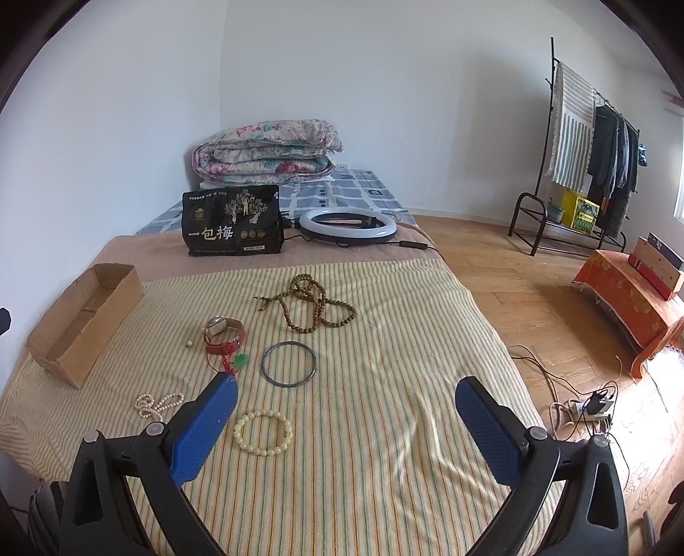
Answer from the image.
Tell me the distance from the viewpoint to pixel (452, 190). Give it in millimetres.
1720 mm

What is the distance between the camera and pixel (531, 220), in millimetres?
1745 mm

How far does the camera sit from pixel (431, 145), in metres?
1.511 m

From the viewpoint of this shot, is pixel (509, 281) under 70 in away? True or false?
True

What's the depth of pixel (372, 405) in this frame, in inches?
11.0 in

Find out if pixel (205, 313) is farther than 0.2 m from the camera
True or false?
True

